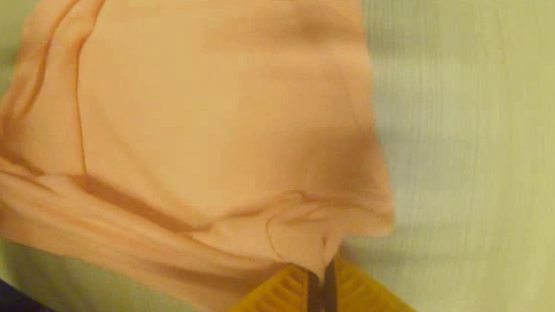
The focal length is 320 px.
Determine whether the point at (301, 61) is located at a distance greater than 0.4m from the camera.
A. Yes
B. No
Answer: B.
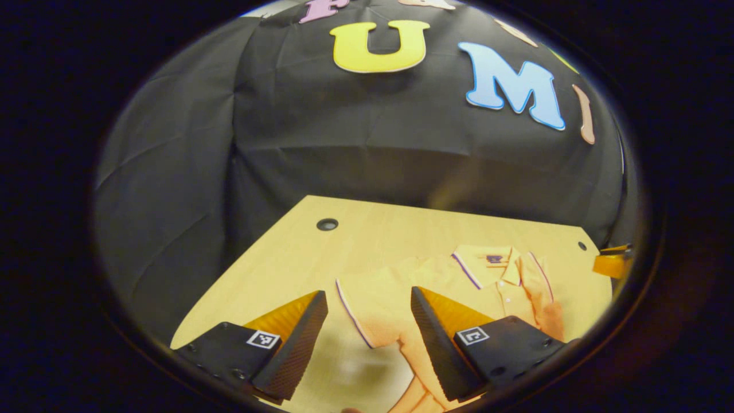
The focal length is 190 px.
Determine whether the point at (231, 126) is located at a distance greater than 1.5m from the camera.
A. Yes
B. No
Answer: B.
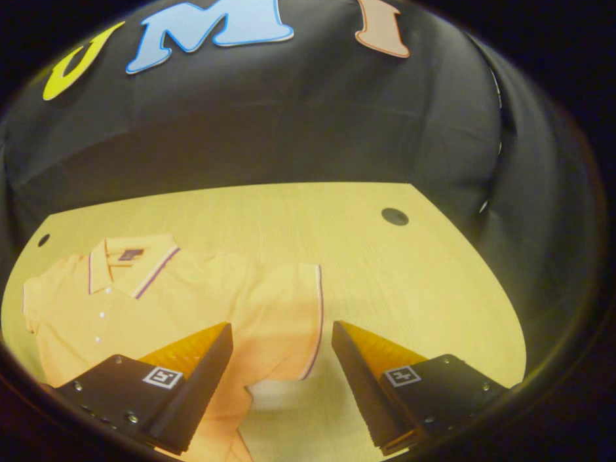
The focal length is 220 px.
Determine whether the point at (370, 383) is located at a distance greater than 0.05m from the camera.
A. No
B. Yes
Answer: B.
